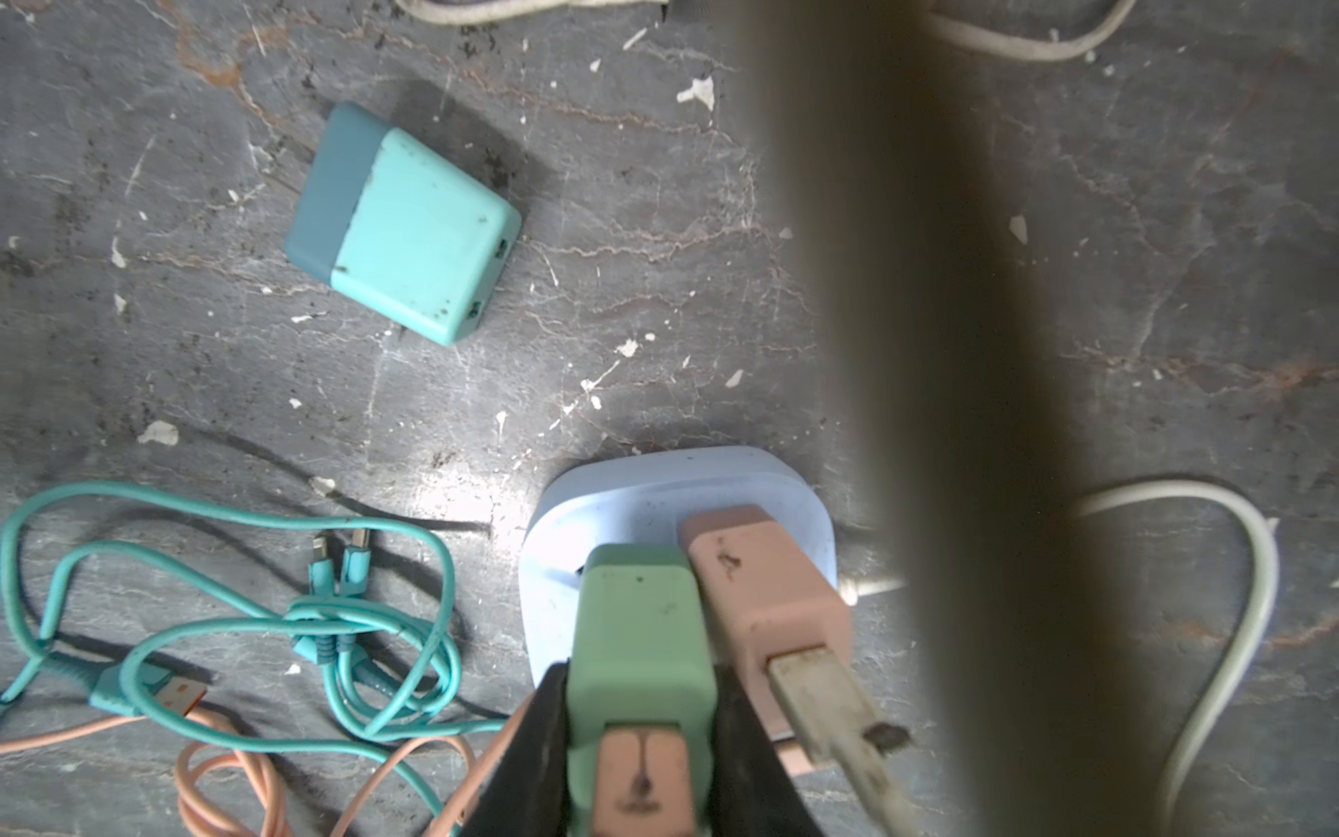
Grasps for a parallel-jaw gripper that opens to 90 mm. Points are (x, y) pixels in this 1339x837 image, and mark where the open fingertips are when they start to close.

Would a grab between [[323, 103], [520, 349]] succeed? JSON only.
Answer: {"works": true}

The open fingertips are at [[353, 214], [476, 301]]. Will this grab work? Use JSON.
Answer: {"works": false, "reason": "too_narrow"}

